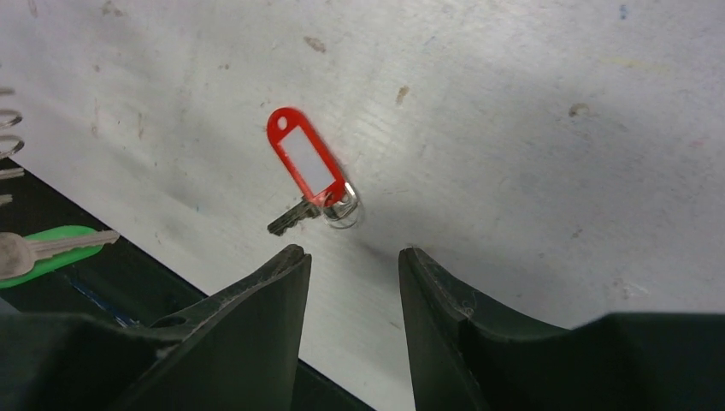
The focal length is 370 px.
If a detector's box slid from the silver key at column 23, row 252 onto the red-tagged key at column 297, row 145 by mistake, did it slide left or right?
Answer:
Right
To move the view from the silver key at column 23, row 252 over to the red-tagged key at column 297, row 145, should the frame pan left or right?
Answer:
Right
